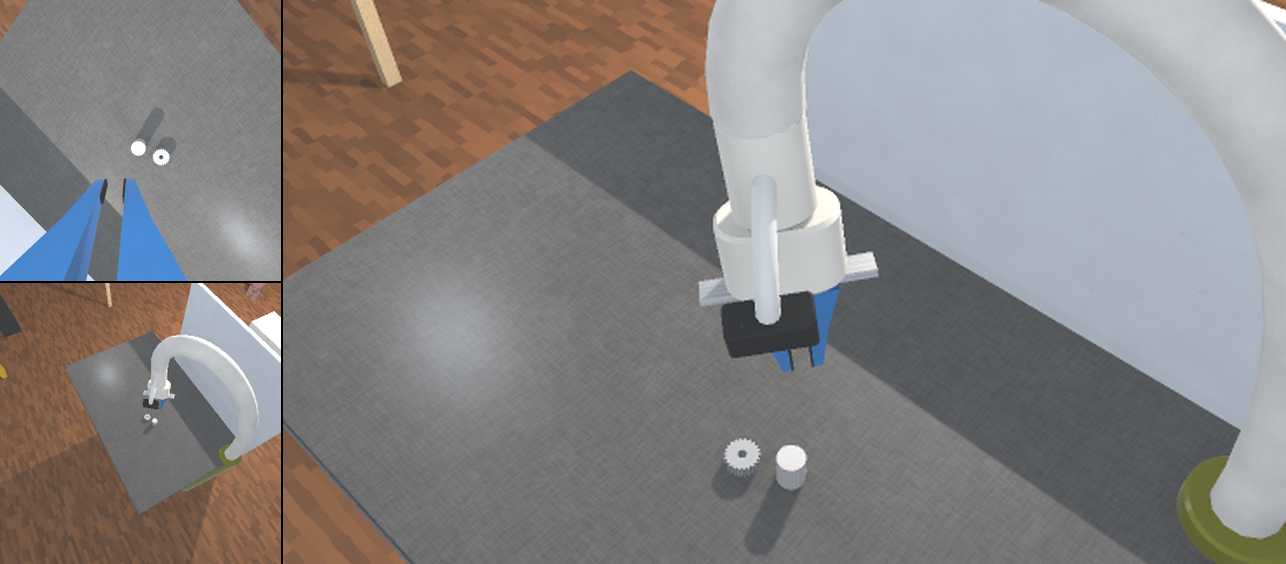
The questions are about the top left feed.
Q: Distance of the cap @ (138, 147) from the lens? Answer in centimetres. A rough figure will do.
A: 22 centimetres.
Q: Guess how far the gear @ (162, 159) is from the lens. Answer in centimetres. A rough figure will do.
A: 24 centimetres.
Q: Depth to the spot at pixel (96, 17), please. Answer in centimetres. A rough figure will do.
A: 22 centimetres.
